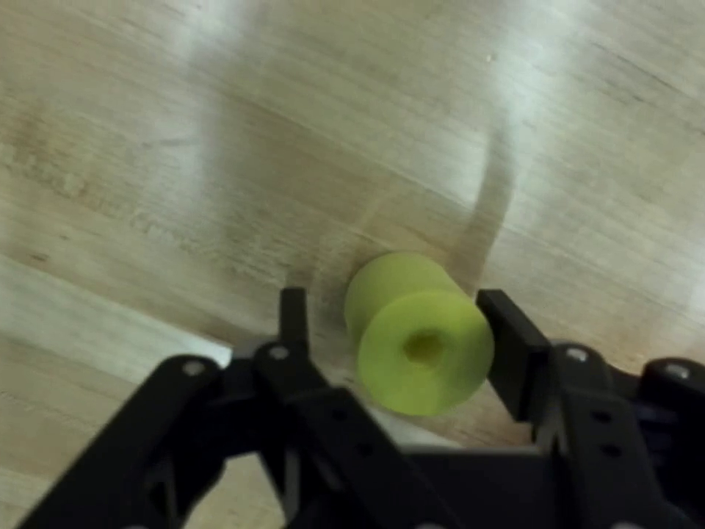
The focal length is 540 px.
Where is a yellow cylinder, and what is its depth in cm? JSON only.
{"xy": [415, 320], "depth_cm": 14.2}
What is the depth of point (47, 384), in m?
0.19
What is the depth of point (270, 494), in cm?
20.6
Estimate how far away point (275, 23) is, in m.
0.15
